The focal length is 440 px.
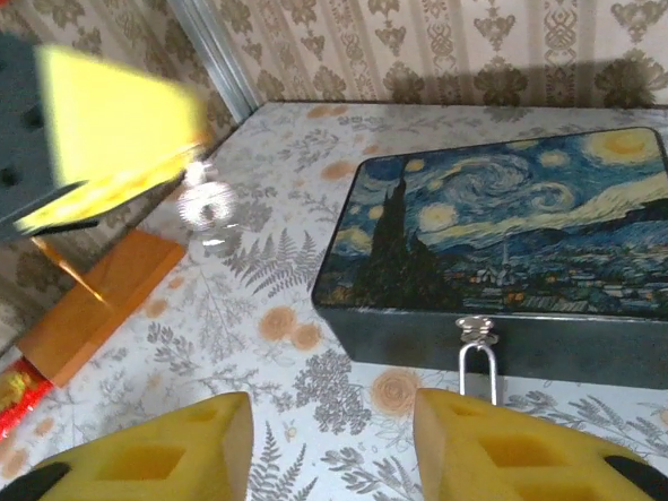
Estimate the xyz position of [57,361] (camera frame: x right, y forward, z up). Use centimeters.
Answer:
(-32.2, 50.6, -12.9)

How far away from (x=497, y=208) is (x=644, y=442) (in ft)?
0.576

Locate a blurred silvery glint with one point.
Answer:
(206,205)

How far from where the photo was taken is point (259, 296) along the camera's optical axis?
0.483 metres

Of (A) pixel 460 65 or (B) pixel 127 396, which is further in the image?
(A) pixel 460 65

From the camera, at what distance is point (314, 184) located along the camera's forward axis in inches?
23.21

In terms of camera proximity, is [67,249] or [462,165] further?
[67,249]

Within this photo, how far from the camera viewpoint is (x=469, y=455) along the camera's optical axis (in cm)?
6.5

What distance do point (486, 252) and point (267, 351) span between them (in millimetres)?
230

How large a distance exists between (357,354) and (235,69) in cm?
65.0

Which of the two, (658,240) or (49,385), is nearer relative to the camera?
(658,240)

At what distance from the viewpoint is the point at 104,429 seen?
1.425 feet

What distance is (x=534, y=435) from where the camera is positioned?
71 millimetres

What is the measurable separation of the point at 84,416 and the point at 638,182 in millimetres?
540

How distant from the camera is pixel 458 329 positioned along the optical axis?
0.977 feet

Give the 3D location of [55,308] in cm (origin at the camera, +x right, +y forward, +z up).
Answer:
(-37.0, 57.8, -7.7)

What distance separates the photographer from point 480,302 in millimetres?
284

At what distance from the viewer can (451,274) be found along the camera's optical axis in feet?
1.010
